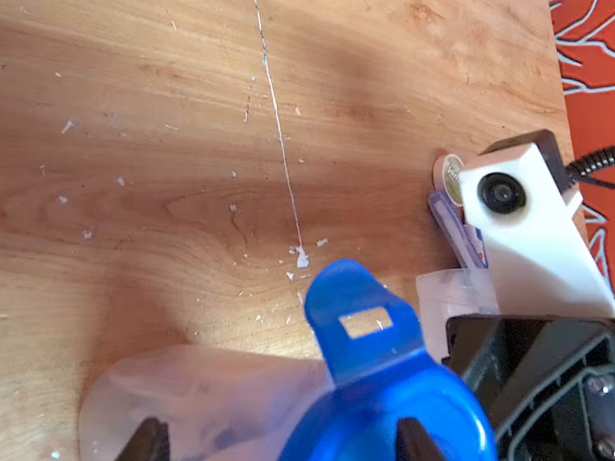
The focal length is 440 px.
What's the camera's distance to the point at column 284, row 107 (m)?

0.272 meters.

Can you tell how far the point at column 587, row 349 is from the camera (m)?

0.169 meters.

distance camera the point at column 212, row 203
In m, please.

0.233 meters.

what is distance of the point at column 70, row 170 to the camera
In m, please.

0.186 meters.

How far does the camera sit from the point at column 357, row 386 (m)?

0.105 meters.

Estimate depth: the point at column 64, row 286. In m, please.

0.182 meters.

What's the z-distance of the point at column 593, row 375 from the camera (m)?

0.169 meters.

